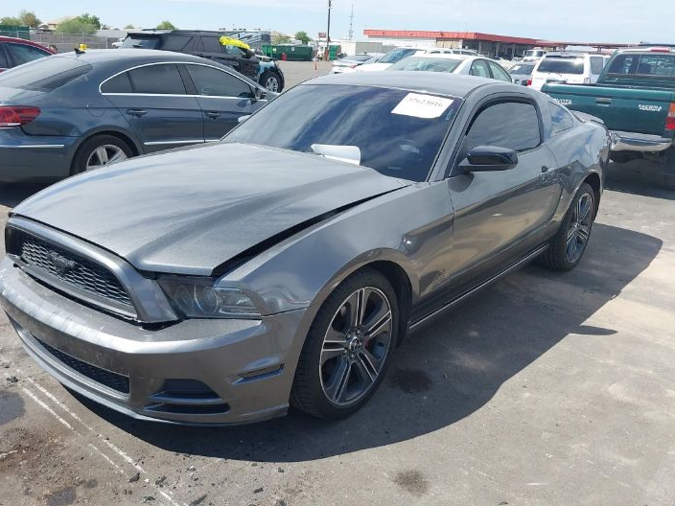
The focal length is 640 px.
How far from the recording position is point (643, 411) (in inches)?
138

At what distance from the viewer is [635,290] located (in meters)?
5.32

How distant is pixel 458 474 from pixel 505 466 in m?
0.24

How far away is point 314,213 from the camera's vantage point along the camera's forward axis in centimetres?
301

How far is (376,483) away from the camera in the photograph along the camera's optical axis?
2.77 metres

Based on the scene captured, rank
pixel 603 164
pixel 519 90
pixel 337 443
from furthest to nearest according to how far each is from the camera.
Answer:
pixel 603 164, pixel 519 90, pixel 337 443

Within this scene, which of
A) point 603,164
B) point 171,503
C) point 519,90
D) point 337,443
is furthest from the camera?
point 603,164

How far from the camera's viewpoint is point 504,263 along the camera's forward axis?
443cm

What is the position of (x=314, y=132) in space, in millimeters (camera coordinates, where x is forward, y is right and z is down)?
(4063, -151, -768)

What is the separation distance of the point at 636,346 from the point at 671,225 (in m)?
3.77

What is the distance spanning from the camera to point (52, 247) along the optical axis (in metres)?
2.91

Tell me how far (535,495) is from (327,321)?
1.15 metres

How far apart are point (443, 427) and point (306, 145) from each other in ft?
6.18

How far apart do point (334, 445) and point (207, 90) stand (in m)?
5.45

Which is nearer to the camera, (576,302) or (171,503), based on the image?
(171,503)

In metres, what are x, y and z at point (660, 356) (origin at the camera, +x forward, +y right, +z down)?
(4.18, 2.07, 0.66)

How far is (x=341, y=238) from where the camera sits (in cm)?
294

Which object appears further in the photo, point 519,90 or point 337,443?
point 519,90

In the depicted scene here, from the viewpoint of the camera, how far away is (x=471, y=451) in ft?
9.97

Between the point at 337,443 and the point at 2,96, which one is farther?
the point at 2,96

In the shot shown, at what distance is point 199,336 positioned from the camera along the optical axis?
252 centimetres

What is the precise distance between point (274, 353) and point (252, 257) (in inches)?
16.3

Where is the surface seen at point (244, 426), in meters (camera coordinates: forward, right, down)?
(3.11, -0.45, 0.85)
